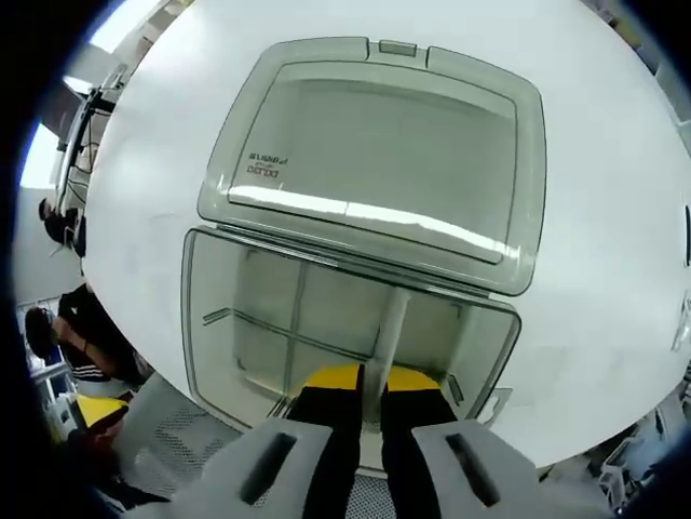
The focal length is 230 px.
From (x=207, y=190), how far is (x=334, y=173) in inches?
2.68

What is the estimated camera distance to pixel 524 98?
7.4cm

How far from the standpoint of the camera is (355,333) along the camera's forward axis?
0.130 metres

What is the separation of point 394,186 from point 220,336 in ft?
0.475

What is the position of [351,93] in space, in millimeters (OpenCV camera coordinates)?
(-7, -92, 98)

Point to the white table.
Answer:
(606,260)

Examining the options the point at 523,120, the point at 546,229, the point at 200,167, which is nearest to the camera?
the point at 523,120

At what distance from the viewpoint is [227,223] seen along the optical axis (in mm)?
95

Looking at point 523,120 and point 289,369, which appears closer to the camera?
point 523,120

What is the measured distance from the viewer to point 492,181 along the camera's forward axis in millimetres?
90

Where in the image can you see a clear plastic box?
(203,324)

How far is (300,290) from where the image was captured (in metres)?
0.132

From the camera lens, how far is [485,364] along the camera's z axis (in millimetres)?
86

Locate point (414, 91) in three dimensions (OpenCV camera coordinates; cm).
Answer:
(2.7, -9.4, 9.6)

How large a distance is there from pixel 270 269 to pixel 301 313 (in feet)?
0.109

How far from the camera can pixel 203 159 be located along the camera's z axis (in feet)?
0.447

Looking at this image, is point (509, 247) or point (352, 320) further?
point (352, 320)

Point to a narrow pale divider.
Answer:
(391, 319)

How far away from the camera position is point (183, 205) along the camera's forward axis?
0.142 meters

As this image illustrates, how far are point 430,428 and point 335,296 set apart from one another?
0.089 metres
